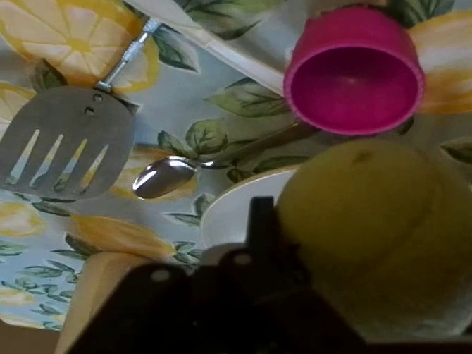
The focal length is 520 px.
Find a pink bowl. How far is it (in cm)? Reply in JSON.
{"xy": [352, 83], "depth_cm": 24.3}
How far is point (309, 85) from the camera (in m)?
0.240
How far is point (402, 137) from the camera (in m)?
0.293
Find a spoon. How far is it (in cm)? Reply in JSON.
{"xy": [171, 171], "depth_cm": 33.1}
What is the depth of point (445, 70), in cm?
24.7
